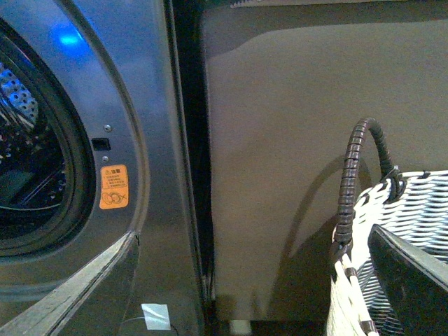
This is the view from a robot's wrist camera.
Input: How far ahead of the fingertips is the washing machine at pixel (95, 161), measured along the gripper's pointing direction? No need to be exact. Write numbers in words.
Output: Eight inches
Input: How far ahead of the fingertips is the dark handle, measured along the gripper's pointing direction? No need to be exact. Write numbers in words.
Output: Three inches
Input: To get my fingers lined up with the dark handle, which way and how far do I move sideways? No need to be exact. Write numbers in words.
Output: Three inches to the right
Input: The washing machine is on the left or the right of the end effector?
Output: Left
